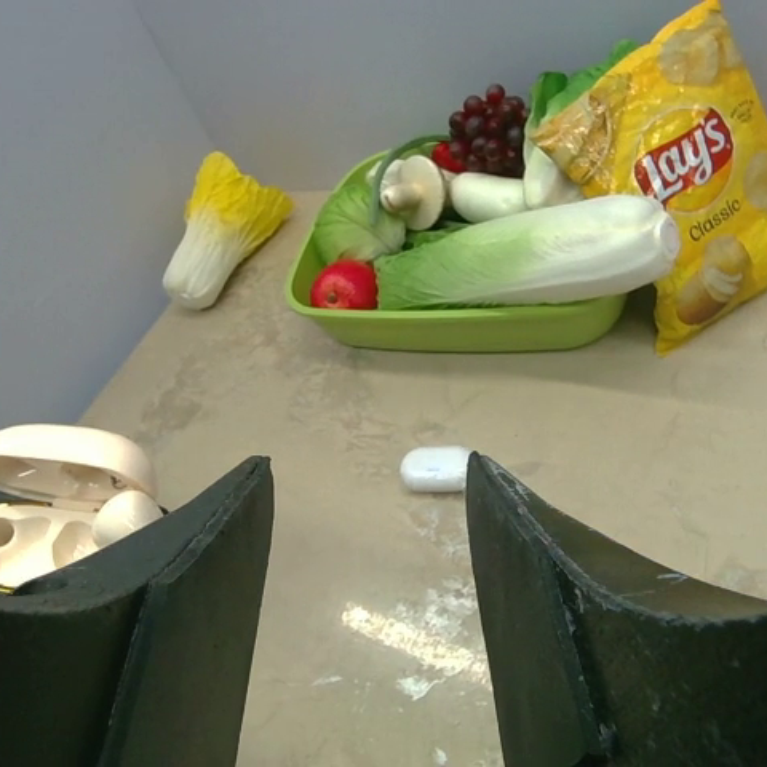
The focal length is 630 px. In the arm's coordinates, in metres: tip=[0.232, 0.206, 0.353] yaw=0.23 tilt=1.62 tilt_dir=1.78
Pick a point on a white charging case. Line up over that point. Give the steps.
White charging case: at (66, 470)
Where the gripper would land: below the image
Offset right in the image ≈ -0.070 m
Offset up in the image ≈ 0.003 m
Image right, in the arm's axes = (cos(yaw), sin(yaw)) = (cos(0.23), sin(0.23)) = (0.974, 0.228)
Image up, in the arm's axes = (-sin(yaw), cos(yaw)) = (-0.228, 0.974)
Move = offset right × image right + offset up × image up = -0.070 × (0.974, 0.228) + 0.003 × (-0.228, 0.974) = (-0.069, -0.013) m
Target = tip + move = (0.232, 0.206) + (-0.069, -0.013) = (0.163, 0.193) m
Distance to move = √((-0.069)² + (-0.013)²) = 0.070 m
Lined up before the move (within 0.02 m)? 0.070 ≥ 0.02, so no
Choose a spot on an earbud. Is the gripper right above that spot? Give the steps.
Earbud: at (130, 510)
Where the gripper would land: below the image
Offset right in the image ≈ -0.050 m
Offset up in the image ≈ -0.011 m (as if seen from straight overhead; perspective puts the point's pixel above the landing spot)
Image right, in the arm's axes = (cos(yaw), sin(yaw)) = (cos(0.23), sin(0.23)) = (0.974, 0.228)
Image up, in the arm's axes = (-sin(yaw), cos(yaw)) = (-0.228, 0.974)
Move = offset right × image right + offset up × image up = -0.050 × (0.974, 0.228) + (-0.011) × (-0.228, 0.974) = (-0.046, -0.022) m
Target = tip + move = (0.232, 0.206) + (-0.046, -0.022) = (0.186, 0.184) m
Distance to move = √((-0.046)² + (-0.022)²) = 0.051 m
Lined up (within 0.02 m)? 0.051 ≥ 0.02, so no
